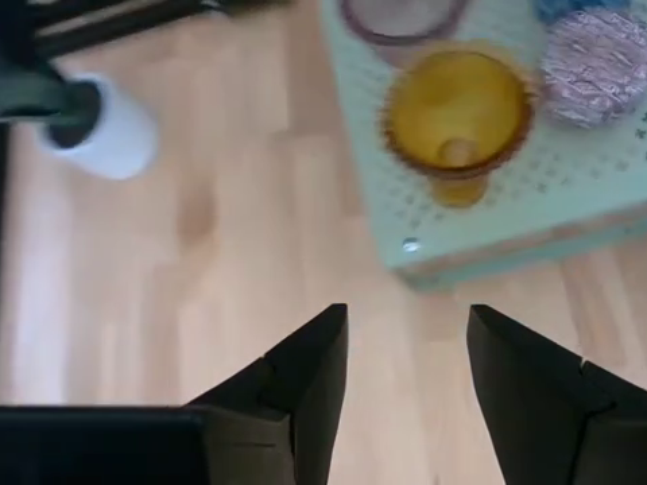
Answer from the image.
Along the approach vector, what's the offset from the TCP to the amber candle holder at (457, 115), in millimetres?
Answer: approximately 112mm
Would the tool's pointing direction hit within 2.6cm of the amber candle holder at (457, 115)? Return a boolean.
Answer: false
